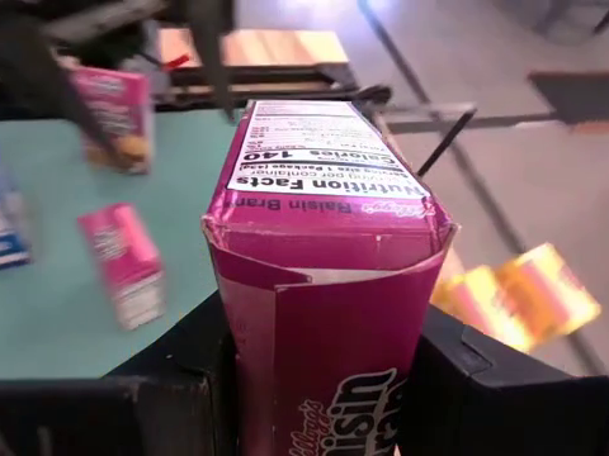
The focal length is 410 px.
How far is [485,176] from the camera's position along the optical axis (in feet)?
6.266

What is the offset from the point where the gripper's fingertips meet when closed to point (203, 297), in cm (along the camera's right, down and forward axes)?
(-11.3, 5.7, 33.1)

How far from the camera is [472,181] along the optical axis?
1.874m

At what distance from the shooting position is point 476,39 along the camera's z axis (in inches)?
99.01

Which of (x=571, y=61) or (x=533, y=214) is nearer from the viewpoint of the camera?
(x=533, y=214)

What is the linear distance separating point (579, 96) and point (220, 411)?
2987 millimetres

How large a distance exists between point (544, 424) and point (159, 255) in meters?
0.446

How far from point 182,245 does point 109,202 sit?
101 mm

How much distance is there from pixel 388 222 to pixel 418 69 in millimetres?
2384

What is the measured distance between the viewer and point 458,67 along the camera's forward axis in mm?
2311

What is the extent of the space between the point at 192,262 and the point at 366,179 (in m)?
0.411

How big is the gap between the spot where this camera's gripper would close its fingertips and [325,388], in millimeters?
42

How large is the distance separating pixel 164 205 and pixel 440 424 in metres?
0.461

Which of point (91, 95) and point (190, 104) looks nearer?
point (91, 95)

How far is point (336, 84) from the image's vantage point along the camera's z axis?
2.151ft

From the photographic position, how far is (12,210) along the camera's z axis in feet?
1.279

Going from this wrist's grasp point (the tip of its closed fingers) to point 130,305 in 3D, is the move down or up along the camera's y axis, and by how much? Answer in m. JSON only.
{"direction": "down", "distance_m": 0.049}

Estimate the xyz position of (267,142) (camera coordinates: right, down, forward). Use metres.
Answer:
(-0.008, -0.018, 0.086)

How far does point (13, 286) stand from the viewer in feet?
1.283

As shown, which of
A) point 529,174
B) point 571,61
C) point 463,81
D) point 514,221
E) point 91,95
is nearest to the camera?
point 91,95

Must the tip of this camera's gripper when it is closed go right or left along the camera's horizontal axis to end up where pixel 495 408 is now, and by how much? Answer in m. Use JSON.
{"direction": "right", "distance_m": 0.021}

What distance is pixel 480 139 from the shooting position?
2034mm

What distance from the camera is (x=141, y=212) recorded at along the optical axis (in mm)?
471

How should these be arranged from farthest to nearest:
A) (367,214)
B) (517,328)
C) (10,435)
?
(517,328), (367,214), (10,435)

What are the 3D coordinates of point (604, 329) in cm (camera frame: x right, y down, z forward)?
(114.7, 39.2, 164.0)

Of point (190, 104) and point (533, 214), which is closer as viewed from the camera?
point (190, 104)

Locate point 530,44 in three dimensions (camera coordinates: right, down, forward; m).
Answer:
(1.417, -1.151, 2.647)
